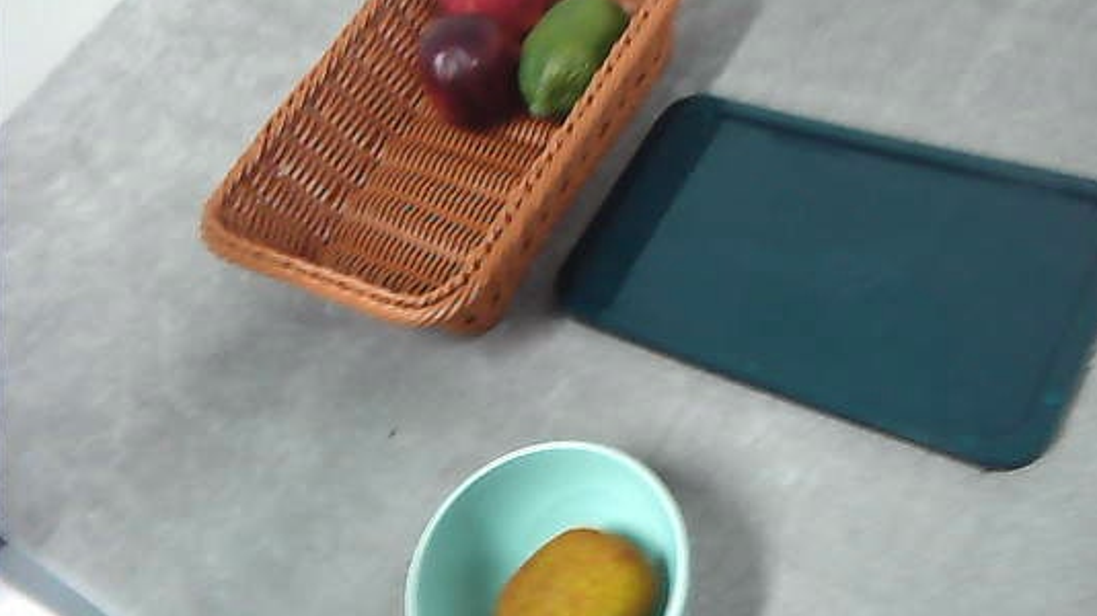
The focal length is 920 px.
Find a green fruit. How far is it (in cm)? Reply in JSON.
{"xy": [574, 46], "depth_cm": 50.6}
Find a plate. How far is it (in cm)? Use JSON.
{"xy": [857, 265], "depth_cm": 46.5}
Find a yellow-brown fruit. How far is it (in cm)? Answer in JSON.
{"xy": [582, 606], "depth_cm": 37.7}
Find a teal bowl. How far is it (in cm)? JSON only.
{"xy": [457, 575], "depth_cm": 40.9}
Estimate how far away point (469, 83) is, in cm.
52.2
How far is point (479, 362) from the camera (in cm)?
50.2
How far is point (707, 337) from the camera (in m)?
0.468
